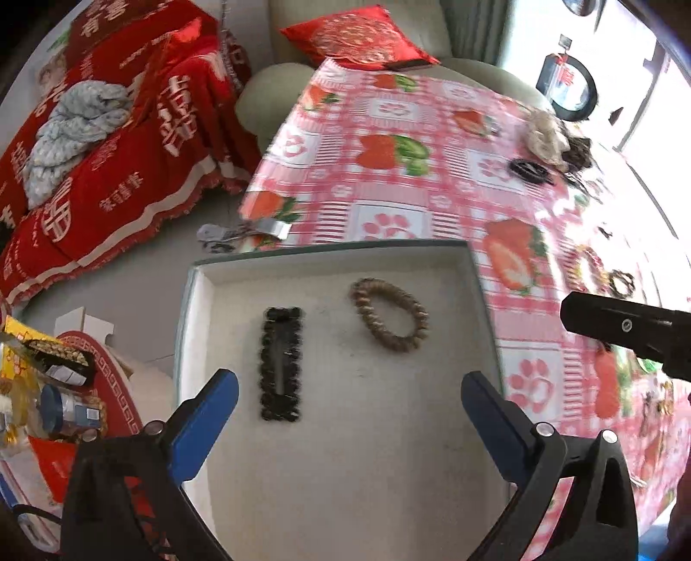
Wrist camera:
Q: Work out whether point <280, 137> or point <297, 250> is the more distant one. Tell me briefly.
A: Probably point <280, 137>.
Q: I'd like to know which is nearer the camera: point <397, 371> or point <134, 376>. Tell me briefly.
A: It's point <397, 371>.
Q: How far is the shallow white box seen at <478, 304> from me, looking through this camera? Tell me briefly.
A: It's 16.8cm away.
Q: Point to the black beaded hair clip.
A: <281, 365>
